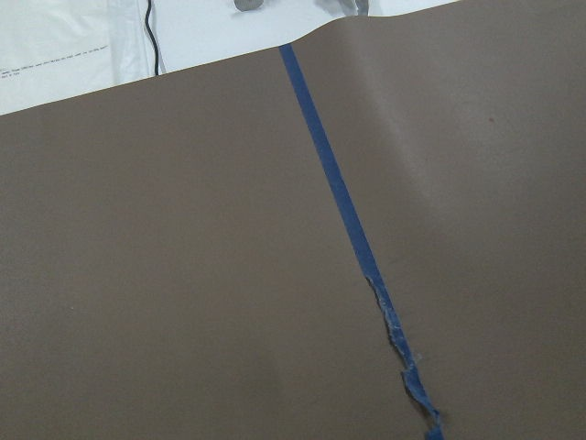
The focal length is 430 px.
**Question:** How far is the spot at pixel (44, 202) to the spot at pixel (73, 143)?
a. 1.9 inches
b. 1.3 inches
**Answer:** a.

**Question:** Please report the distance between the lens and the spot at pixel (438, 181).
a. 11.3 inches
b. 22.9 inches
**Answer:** a.

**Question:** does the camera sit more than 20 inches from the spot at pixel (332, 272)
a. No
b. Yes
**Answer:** a.

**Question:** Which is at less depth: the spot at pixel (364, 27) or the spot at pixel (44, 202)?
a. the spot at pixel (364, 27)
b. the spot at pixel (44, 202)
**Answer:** b.

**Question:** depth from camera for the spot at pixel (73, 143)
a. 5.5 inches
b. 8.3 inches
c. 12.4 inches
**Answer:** c.

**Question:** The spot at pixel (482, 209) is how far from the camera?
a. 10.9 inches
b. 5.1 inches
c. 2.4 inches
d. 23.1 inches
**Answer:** a.

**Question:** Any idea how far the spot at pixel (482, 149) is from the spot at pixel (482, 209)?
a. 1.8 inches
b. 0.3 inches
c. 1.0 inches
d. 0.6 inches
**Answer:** a.

